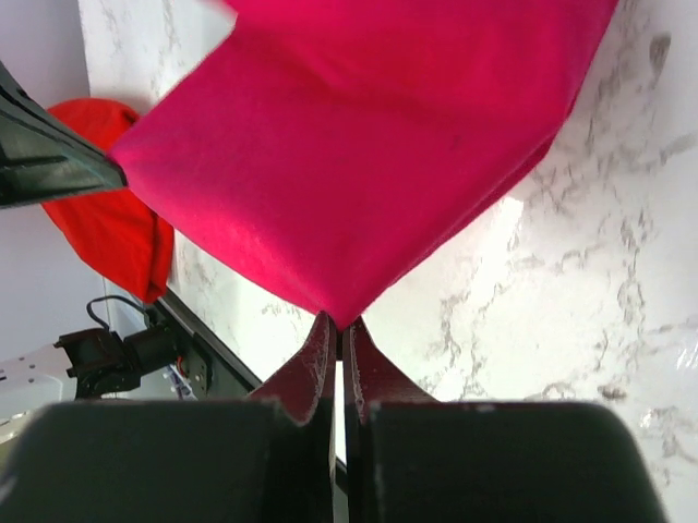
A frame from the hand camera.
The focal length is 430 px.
What is the distance between the camera and the cloth at (371, 153)? Answer in a sentence. From where the picture was taken, the cloth at (371, 153) is about 19.3 centimeters away.
Guess how far the spot at pixel (455, 51) is from the lens. Answer in a sentence. The distance from the camera to the spot at pixel (455, 51) is 19.7 centimeters.
Distance of the cloth at (371, 153) relative to the spot at pixel (455, 51)? Answer in a sentence. distance from the spot at pixel (455, 51) to the cloth at (371, 153) is roughly 6.3 centimeters
The spot at pixel (178, 258) is less than 100 centimeters from camera, true? Reply YES or NO. YES.
What's the distance from my viewpoint to the spot at pixel (376, 119)? Answer in a sentence. The spot at pixel (376, 119) is at a depth of 20.6 centimeters.
Okay, the spot at pixel (24, 236) versus the spot at pixel (612, 128): which one's closer to the camera? Answer in a sentence. Between the spot at pixel (24, 236) and the spot at pixel (612, 128), the one closer to the camera is the spot at pixel (612, 128).
Give me the depth of the spot at pixel (509, 26). Answer in a sentence. The spot at pixel (509, 26) is at a depth of 18.4 centimeters.
